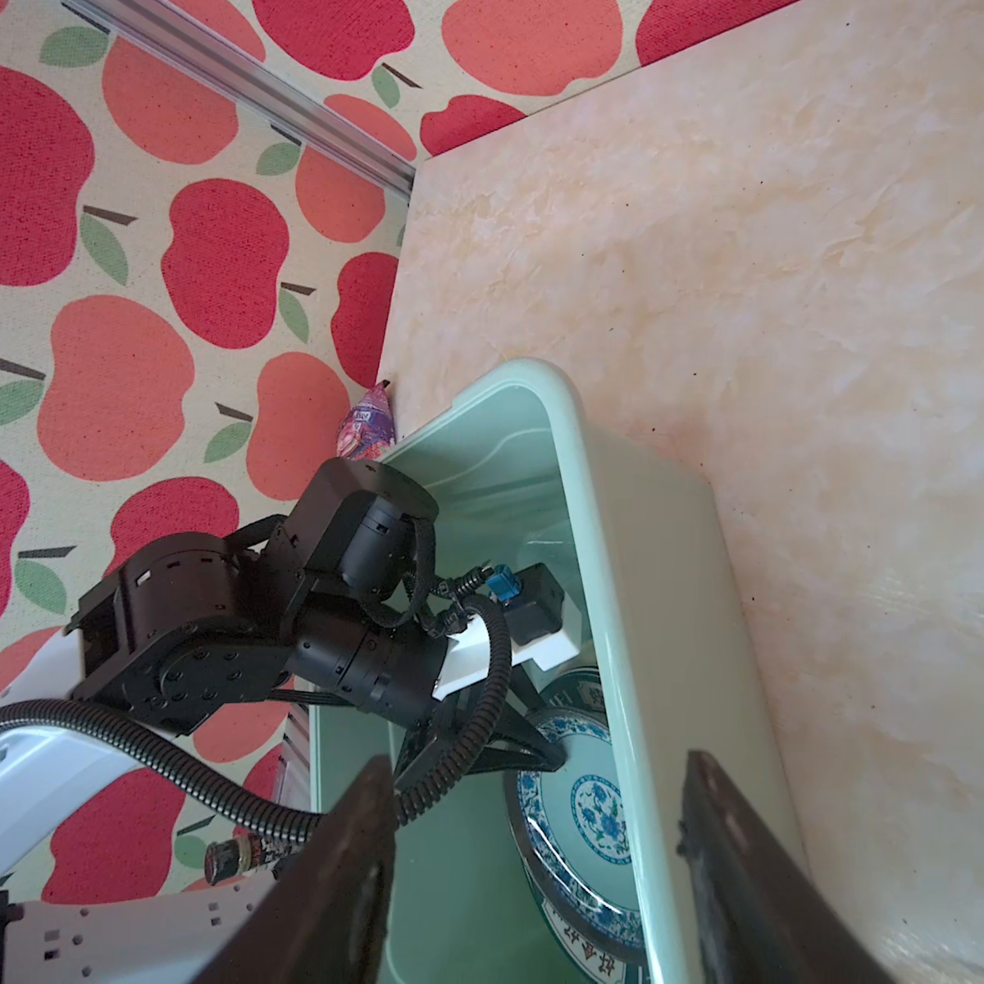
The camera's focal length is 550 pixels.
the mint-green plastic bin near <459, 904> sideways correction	left 5.3 cm
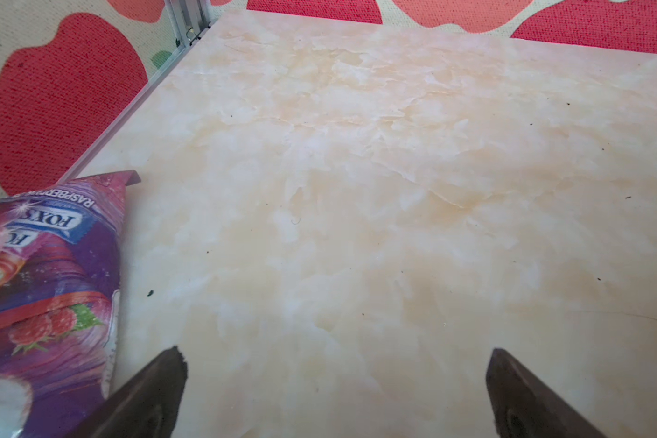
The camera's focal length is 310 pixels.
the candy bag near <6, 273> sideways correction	left 14.5 cm
